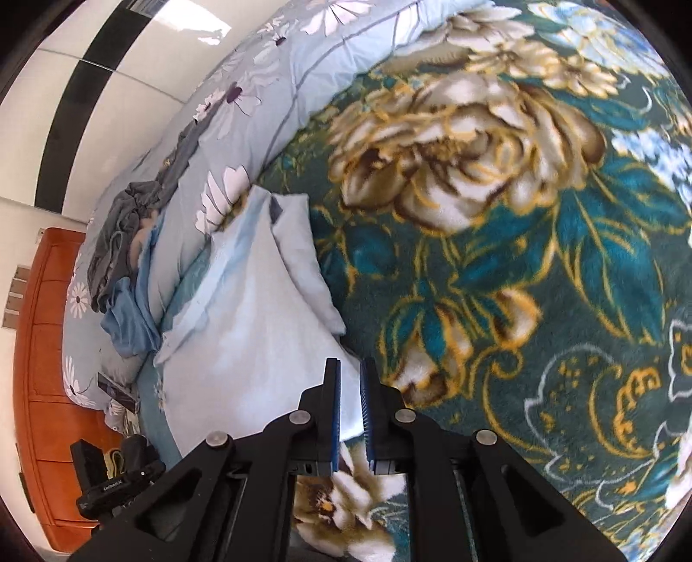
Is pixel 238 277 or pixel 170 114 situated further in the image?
pixel 170 114

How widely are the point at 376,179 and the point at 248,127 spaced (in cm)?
17.9

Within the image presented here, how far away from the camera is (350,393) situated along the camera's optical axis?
15.7cm

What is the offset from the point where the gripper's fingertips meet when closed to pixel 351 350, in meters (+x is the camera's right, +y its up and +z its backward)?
(0.003, 0.002, -0.045)

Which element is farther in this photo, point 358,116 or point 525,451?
point 358,116

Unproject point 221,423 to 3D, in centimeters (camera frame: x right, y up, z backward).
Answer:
(-12.4, -12.6, -22.4)

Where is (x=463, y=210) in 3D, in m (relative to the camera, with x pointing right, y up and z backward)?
(0.072, 0.053, -0.143)

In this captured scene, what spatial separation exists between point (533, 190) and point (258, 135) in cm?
26.7

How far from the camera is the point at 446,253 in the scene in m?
0.147

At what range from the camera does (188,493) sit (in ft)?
0.152

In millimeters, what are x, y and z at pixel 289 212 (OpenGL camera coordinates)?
(-44, 68, -201)

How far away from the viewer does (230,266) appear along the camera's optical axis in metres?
0.236

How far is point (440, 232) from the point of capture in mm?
150

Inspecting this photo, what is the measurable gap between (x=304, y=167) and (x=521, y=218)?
7.82 inches

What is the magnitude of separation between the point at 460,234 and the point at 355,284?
77 millimetres

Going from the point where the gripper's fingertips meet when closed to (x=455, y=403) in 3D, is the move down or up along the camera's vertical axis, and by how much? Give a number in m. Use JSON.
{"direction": "down", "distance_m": 0.022}

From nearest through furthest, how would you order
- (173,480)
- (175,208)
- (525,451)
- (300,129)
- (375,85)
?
(173,480) < (525,451) < (375,85) < (300,129) < (175,208)

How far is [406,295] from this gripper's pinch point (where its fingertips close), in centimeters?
6.0

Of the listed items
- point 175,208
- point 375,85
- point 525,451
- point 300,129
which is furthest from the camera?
point 175,208

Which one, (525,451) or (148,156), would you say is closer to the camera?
(525,451)

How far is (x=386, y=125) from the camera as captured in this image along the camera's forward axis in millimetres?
187

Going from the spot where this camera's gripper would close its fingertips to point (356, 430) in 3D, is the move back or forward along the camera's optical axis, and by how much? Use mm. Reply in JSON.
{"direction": "forward", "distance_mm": 25}

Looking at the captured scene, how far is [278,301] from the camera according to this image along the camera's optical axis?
7.28 inches

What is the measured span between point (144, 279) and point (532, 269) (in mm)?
565

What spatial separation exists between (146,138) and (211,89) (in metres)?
0.791

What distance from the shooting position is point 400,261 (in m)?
0.163

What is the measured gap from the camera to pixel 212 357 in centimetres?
23.8
